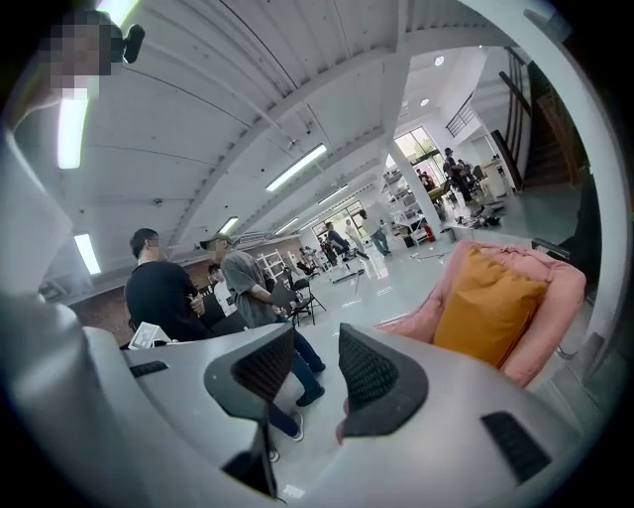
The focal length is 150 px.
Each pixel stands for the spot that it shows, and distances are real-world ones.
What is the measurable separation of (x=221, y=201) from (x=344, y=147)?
9.469 ft

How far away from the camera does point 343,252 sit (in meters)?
4.166

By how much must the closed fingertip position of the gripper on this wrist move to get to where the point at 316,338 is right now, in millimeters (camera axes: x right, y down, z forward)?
(-6, 1305, 1933)

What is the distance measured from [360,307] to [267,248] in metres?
3.586

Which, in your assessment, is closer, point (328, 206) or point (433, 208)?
point (433, 208)

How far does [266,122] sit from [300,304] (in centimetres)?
293.5

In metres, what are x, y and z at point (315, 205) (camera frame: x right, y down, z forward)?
(-0.059, -1.345, 4.575)

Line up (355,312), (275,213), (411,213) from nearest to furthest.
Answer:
(355,312), (411,213), (275,213)

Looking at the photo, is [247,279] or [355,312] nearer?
[247,279]

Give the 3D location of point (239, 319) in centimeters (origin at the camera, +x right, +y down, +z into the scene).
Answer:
(-83.7, 76.5, 139.8)

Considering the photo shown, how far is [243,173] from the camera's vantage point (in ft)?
7.340

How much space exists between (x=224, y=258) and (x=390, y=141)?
3980mm

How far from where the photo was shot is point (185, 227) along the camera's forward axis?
2244 millimetres

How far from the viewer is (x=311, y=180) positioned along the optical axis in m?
3.434

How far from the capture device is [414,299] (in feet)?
5.623

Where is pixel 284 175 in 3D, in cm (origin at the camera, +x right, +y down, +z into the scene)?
(-53.2, -119.9, 225.6)

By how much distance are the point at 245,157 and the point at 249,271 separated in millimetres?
1860

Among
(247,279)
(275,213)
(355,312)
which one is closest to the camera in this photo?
(247,279)

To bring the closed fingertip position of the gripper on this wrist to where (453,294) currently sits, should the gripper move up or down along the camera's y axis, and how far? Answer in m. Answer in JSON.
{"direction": "down", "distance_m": 0.129}

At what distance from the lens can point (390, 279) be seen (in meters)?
2.638

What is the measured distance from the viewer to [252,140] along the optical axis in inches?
58.14

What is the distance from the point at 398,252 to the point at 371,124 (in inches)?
124.79

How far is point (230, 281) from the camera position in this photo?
39.48 inches

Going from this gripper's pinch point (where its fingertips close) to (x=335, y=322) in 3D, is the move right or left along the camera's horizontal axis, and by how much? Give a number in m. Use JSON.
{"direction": "right", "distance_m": 0.295}

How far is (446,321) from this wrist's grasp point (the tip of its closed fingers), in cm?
69.4

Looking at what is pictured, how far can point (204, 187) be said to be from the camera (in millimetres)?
1876

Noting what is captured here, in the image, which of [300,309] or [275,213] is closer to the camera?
[300,309]
